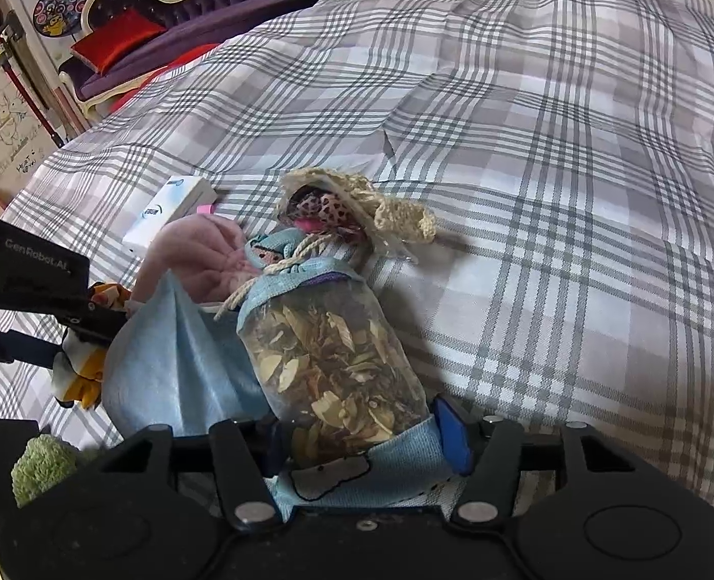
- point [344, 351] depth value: 12.2 centimetres
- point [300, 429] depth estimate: 11.3 centimetres
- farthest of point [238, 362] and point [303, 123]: Point [303, 123]
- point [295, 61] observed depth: 38.6 centimetres
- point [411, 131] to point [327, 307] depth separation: 14.3 centimetres
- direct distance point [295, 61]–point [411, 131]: 22.2 centimetres
